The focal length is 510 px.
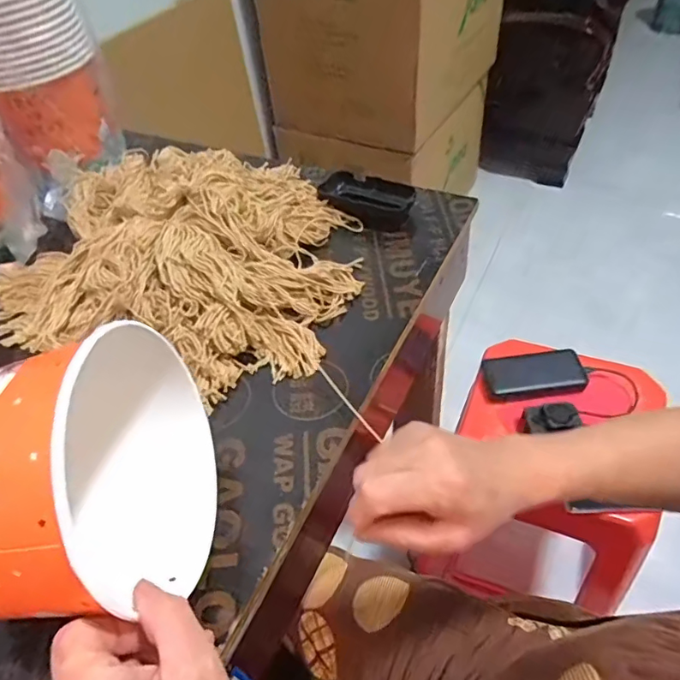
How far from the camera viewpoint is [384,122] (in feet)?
4.491

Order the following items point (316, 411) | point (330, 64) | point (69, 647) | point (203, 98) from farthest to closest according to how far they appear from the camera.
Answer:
point (203, 98) → point (330, 64) → point (316, 411) → point (69, 647)

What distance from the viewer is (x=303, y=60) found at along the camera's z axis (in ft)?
4.189

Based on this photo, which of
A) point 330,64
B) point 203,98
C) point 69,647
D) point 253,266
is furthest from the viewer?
point 203,98

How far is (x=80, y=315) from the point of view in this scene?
0.467 m

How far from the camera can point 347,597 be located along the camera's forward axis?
20.81 inches

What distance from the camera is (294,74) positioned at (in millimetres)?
1324

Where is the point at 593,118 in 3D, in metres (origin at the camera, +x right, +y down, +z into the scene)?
(1.156, -1.003, 2.307)

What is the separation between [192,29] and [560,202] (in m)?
1.433

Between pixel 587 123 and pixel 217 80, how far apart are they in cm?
170.4

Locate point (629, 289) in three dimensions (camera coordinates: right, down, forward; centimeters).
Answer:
(114.2, -20.0, 198.0)

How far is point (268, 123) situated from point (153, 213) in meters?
1.099

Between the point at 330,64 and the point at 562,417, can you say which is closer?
the point at 562,417

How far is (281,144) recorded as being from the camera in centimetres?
153.4

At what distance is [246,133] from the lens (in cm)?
153.5

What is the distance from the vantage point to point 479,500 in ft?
0.986

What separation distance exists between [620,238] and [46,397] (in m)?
2.159

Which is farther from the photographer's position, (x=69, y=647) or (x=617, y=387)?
(x=617, y=387)

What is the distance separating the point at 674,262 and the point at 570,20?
3.227ft

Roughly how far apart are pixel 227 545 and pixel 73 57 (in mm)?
552

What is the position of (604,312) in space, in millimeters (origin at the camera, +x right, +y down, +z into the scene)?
(1043, -108, 1978)

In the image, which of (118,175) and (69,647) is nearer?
(69,647)

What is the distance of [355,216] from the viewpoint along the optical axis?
0.568 metres
